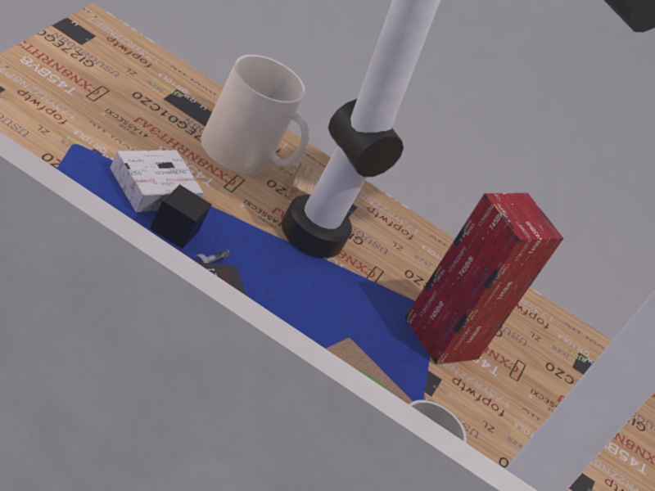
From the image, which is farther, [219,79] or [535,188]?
[535,188]

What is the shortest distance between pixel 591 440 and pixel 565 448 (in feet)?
0.076

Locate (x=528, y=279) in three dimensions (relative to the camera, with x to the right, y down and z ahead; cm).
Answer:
(22.2, 3.8, 148.1)

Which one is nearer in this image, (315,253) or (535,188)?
(315,253)

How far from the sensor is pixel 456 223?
3.362 meters

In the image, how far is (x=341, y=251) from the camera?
161.1cm

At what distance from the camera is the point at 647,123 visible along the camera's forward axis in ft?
14.016

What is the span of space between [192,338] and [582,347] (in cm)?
93.0

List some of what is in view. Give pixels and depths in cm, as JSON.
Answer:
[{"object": "box", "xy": [151, 177], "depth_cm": 151.6}]

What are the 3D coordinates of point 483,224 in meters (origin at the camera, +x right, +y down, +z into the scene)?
(0.169, -0.023, 1.454)

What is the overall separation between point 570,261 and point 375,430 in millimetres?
2710

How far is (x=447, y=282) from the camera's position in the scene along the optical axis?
1.504 metres

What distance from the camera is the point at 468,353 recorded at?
1.542m

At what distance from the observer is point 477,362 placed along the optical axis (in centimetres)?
156.1

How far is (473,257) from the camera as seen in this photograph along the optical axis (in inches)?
57.81

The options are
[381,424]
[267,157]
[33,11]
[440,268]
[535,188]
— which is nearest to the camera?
[381,424]

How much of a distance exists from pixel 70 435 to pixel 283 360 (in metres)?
0.192

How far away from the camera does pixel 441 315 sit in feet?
4.964
